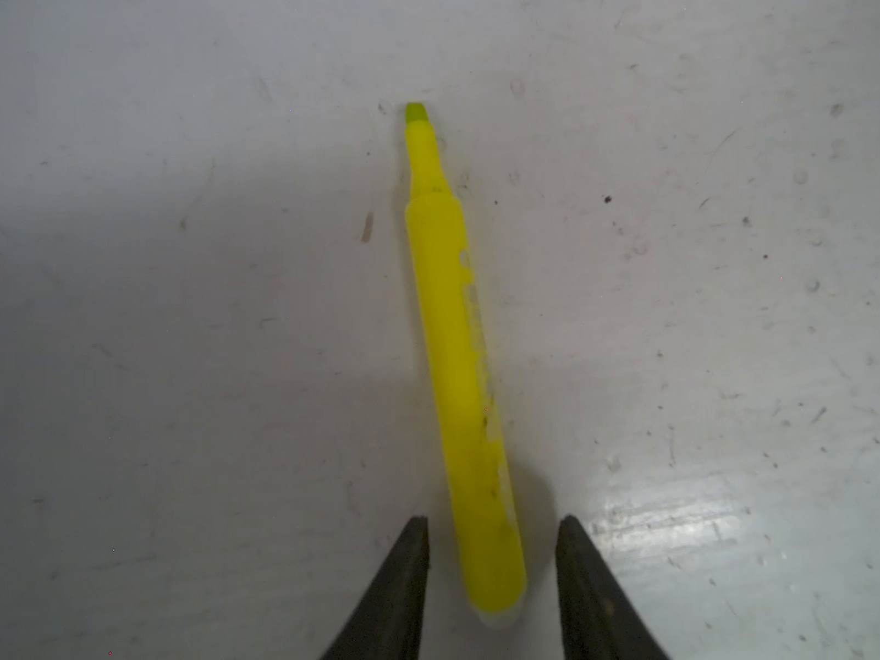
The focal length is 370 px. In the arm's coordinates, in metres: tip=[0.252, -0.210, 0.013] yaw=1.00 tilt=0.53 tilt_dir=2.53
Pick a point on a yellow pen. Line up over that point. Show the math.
Yellow pen: at (472, 434)
Going straight down, the gripper lands at: (487, 536)
Gap right in the image ≈ -0.004 m
Gap up in the image ≈ 0.025 m
Image right, in the arm's axes = (cos(yaw), sin(yaw)) = (cos(1.00), sin(1.00)) = (0.540, 0.841)
Image up, in the arm's axes = (-sin(yaw), cos(yaw)) = (-0.841, 0.540)
Move = gap right × image right + gap up × image up = -0.004 × (0.540, 0.841) + 0.025 × (-0.841, 0.540) = (-0.023, 0.010) m
Target = tip + move = (0.252, -0.210) + (-0.023, 0.010) = (0.229, -0.200) m
Distance to move = √((-0.023)² + 0.010²) = 0.025 m
Lined up before the move (within 0.02 m)? 0.025 ≥ 0.02, so no
